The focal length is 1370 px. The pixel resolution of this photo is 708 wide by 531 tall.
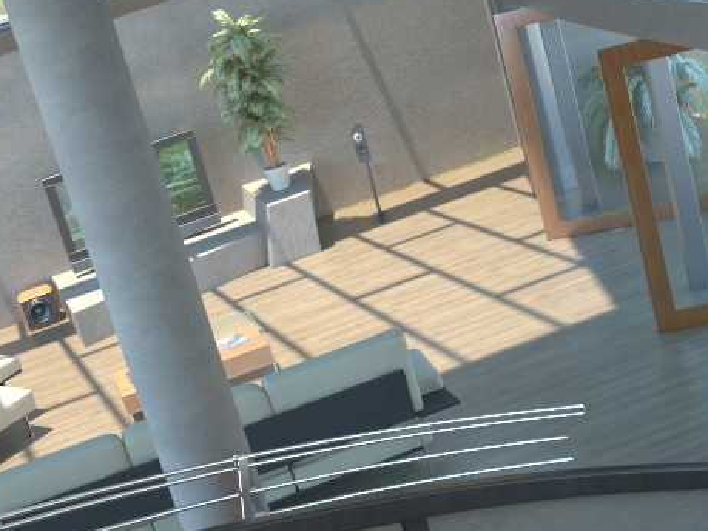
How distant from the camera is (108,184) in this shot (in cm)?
522

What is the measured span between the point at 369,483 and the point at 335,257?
4806 mm

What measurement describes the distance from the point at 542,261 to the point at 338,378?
3.83 m

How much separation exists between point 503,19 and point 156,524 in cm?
539

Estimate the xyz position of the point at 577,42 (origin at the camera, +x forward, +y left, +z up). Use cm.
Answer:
(1124, -178, 179)

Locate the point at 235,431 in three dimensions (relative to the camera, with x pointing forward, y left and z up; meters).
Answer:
(5.66, 0.49, -0.69)

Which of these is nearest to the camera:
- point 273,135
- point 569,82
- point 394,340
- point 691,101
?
point 394,340

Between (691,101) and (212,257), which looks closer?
(691,101)

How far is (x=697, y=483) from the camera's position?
5.26 meters

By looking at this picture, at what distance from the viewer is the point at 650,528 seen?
5.21m

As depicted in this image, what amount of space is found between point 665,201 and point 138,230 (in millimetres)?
4839

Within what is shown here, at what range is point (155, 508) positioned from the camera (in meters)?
7.82

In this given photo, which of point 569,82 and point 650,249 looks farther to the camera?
point 569,82

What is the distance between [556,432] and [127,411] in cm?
348

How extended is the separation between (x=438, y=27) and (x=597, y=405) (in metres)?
6.66

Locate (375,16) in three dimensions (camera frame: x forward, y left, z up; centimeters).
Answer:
(1419, -21, 256)

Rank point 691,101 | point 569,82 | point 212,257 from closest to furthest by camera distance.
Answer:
1. point 691,101
2. point 569,82
3. point 212,257

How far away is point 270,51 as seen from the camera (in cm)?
1326

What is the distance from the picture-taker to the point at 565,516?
16.2ft

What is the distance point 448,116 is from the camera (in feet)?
48.1

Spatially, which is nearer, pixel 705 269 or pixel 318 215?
pixel 705 269

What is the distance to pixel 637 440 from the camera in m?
8.14

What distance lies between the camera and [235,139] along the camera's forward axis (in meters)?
14.0
